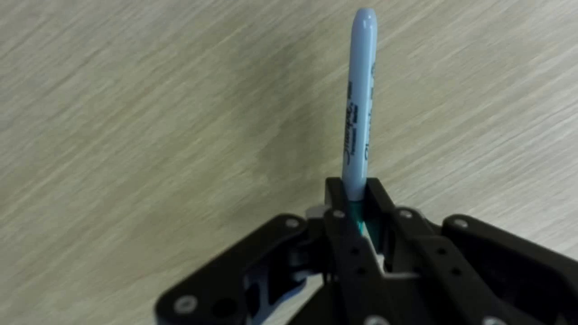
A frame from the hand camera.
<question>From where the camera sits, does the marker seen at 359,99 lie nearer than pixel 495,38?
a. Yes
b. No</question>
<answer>a</answer>
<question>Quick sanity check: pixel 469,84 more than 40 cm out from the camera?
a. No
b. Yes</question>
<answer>a</answer>
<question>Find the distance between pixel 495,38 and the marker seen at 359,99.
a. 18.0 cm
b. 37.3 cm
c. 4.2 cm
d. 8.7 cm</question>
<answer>d</answer>
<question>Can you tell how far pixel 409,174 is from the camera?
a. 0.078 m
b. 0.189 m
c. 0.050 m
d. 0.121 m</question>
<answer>b</answer>
